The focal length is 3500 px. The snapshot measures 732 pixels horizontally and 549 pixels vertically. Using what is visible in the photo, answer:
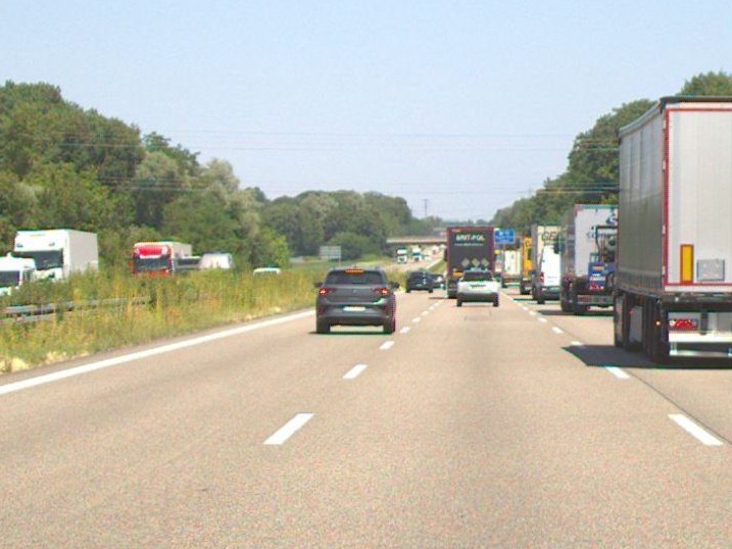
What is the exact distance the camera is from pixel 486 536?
19488 millimetres

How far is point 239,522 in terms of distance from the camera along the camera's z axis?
66.5 feet

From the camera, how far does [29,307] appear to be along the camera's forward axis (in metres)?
57.7

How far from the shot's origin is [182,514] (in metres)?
21.1

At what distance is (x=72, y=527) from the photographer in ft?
66.1

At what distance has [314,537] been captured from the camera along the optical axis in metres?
19.4

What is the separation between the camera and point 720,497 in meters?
22.6

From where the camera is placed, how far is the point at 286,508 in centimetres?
2131
